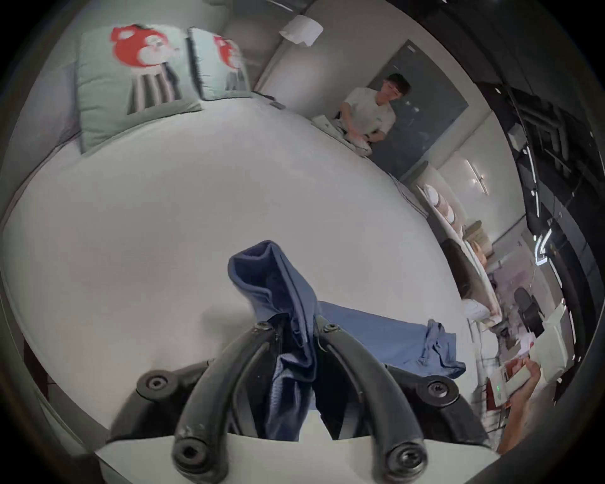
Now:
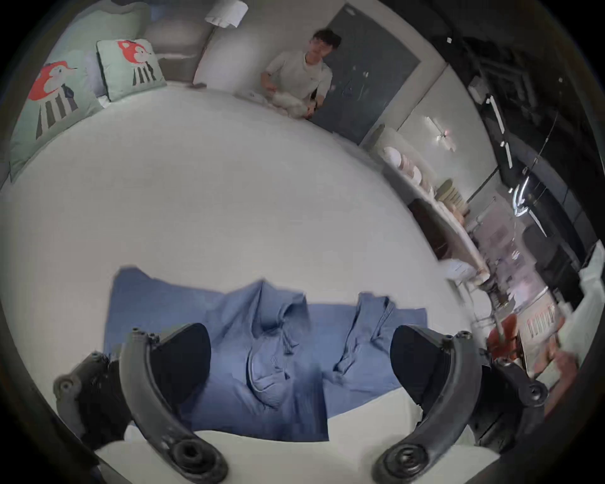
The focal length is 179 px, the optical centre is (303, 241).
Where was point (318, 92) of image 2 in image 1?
[380, 130]
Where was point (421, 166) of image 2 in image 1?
[455, 206]
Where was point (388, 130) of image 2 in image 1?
[429, 168]
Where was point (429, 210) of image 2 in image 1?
[458, 250]
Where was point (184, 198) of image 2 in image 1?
[339, 246]
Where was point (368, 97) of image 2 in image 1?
[416, 133]
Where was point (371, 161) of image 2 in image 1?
[419, 205]
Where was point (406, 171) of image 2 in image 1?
[441, 209]
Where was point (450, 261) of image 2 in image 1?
[469, 301]
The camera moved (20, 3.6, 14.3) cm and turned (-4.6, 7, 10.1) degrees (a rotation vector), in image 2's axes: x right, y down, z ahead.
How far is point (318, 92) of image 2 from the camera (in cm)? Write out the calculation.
Match in image 1: (380, 130)
Lens distortion: too large to triangulate
Depth by eye ≈ 103.4 cm
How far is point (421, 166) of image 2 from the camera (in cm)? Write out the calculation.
Match in image 1: (455, 206)
Lens distortion: too large to triangulate
Depth by eye ≈ 270.6 cm
